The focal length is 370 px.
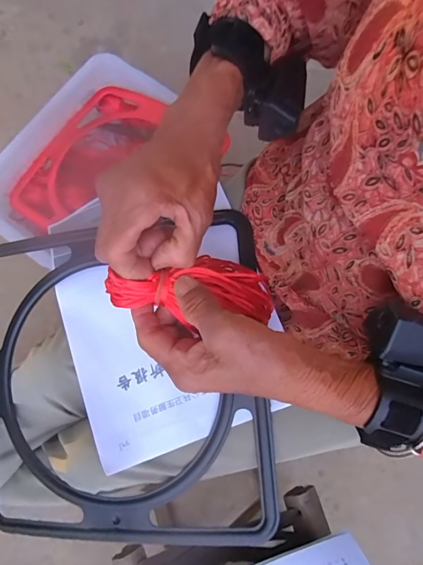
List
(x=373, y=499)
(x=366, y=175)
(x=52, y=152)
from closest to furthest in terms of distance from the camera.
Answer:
(x=366, y=175) < (x=373, y=499) < (x=52, y=152)

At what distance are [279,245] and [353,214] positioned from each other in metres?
0.10

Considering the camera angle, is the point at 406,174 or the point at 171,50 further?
the point at 171,50

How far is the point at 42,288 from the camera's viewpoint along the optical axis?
1.334ft

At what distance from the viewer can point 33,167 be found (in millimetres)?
753

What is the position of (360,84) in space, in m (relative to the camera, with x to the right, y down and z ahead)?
(0.097, -0.128, 0.253)

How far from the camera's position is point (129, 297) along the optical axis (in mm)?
272

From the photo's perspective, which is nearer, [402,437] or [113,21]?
[402,437]

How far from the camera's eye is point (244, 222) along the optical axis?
38.4 cm

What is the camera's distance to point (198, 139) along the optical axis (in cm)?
26.4

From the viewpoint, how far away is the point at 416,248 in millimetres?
253

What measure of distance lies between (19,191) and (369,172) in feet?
2.26

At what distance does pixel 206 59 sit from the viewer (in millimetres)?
291

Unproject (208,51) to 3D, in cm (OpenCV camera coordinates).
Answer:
(-0.3, -17.3, 29.1)

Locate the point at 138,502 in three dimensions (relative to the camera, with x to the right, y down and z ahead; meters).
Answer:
(-0.074, 0.221, 0.350)

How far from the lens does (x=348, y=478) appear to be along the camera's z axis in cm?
68.0

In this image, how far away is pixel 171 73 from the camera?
871 millimetres

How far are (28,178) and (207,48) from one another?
588mm

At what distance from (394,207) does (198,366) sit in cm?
17.2

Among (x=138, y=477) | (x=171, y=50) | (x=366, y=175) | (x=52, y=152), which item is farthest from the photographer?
(x=171, y=50)

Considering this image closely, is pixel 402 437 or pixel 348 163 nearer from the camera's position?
pixel 402 437

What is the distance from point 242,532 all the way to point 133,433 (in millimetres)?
139

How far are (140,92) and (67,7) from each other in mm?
362
